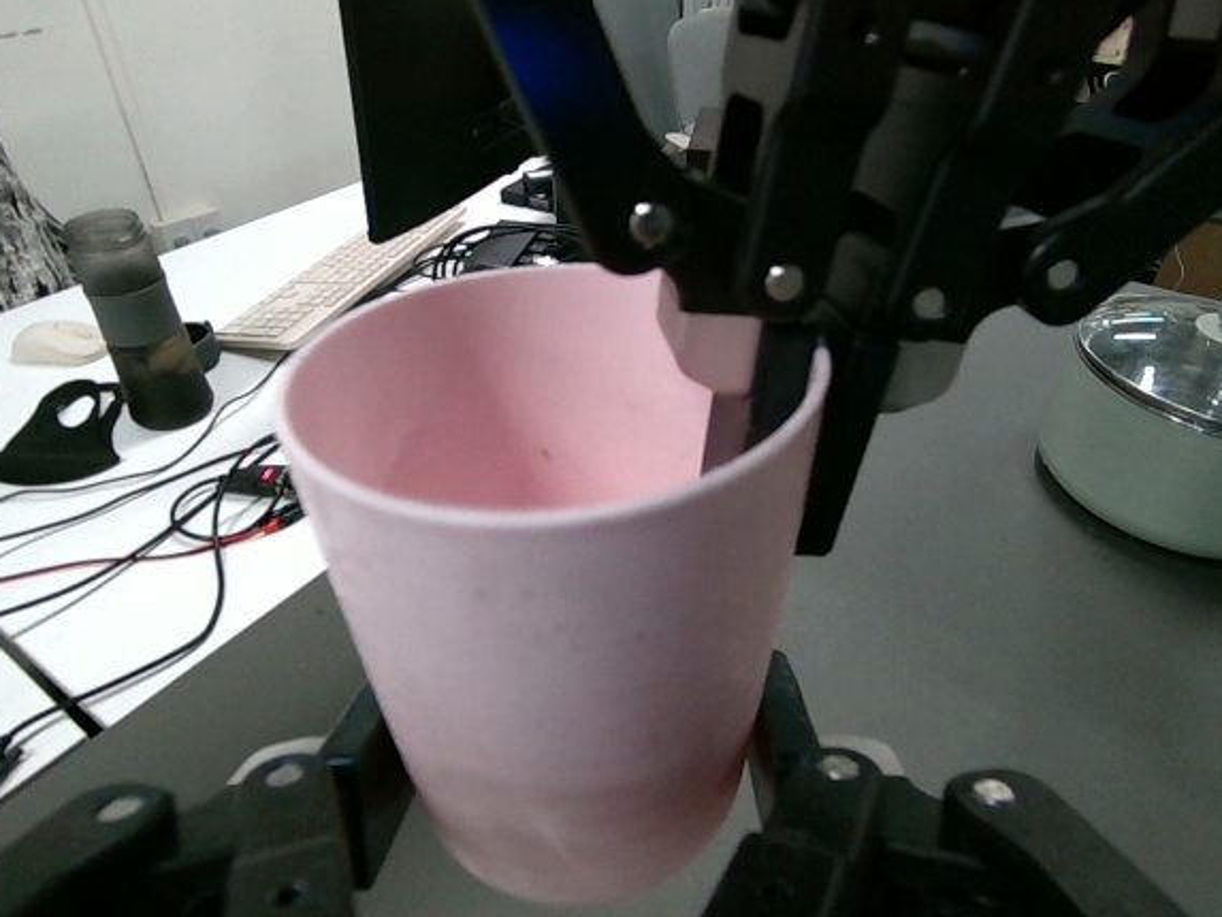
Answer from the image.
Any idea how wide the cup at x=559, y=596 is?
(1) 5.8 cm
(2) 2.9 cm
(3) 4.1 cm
1
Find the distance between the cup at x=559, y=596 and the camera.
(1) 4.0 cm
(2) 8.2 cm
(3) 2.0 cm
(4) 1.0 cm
2
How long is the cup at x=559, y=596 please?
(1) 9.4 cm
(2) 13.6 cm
1
